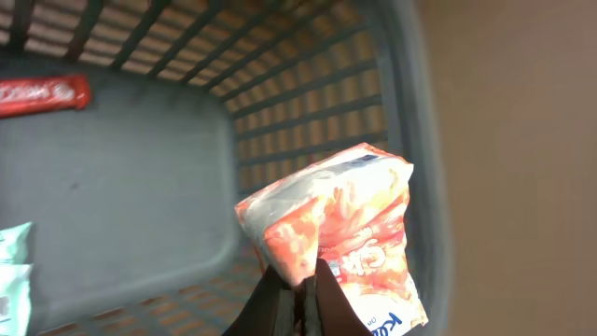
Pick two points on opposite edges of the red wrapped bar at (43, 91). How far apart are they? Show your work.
Actual size ≈ 2.9 cm
Edges: (42, 78), (46, 111)
Size in pixels = √((46 − 42)² + (111 − 78)²) = 33 px
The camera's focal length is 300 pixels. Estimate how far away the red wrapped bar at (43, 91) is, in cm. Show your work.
Depth = focal length × actual size ÷ size in pixels = 300 × 2.9 ÷ 33 = 26.4 cm
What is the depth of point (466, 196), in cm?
25.0
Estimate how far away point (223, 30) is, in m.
0.271
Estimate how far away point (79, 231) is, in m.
0.273
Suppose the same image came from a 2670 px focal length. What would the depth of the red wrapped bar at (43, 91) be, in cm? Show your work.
Depth = focal length × actual size ÷ size in pixels = 2670 × 2.9 ÷ 33 = 234.6 cm
